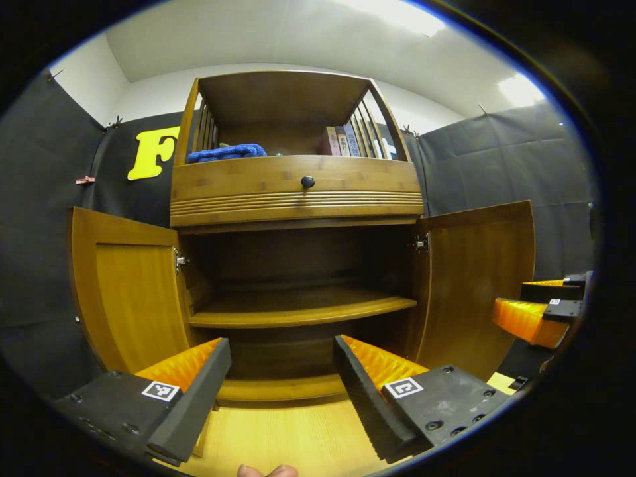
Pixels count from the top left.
Of the point at (111, 242) and the point at (281, 144), the shallower in depth is the point at (111, 242).
From the point at (111, 242) to the point at (386, 261) it is 26.2 inches.
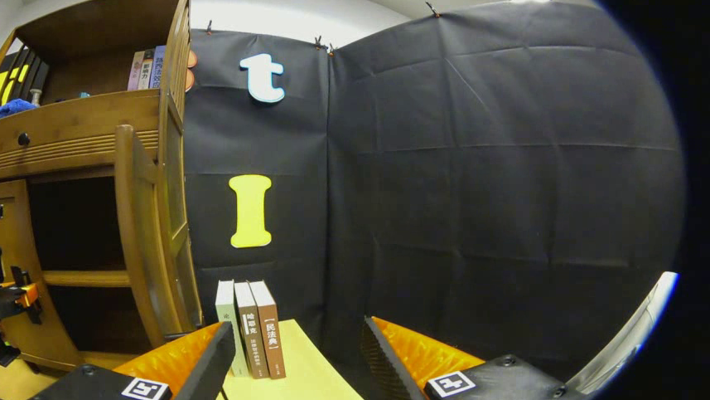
Of the point at (172, 26) and the point at (384, 23), the shallower in depth is the point at (172, 26).
From the point at (172, 26) to the point at (272, 176) it is 30.7 inches.
